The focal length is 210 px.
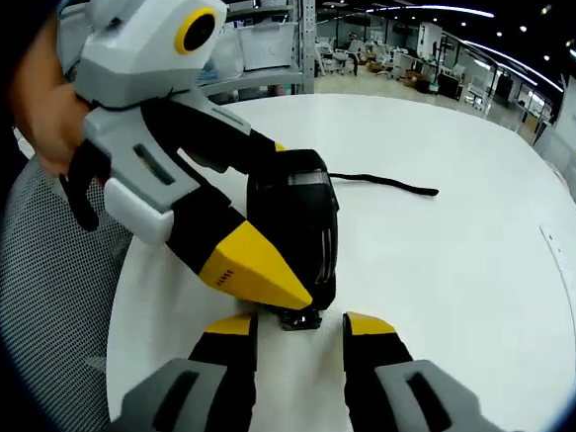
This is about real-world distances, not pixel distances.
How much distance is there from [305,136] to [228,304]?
242mm

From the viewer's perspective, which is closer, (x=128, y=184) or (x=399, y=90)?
(x=128, y=184)

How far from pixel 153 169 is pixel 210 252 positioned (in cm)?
4.3

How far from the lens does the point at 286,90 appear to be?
1288 millimetres

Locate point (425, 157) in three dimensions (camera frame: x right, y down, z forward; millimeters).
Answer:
(196, -85, 245)

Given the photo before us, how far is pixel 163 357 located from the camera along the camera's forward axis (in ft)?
0.366

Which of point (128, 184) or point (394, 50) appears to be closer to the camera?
point (128, 184)

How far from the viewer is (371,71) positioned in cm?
356.4

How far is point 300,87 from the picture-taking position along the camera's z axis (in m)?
0.842

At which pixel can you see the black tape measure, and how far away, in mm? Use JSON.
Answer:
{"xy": [293, 219], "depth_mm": 93}

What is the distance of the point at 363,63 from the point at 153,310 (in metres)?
5.390

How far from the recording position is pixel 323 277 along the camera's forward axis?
0.101m

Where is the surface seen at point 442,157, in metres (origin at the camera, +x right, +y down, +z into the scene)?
(0.233, -0.090, 0.246)

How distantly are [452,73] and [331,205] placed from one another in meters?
5.293

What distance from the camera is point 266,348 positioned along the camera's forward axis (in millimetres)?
119

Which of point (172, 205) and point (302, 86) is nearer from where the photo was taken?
point (172, 205)

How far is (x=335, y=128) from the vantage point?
0.302m

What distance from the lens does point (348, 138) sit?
27.8cm
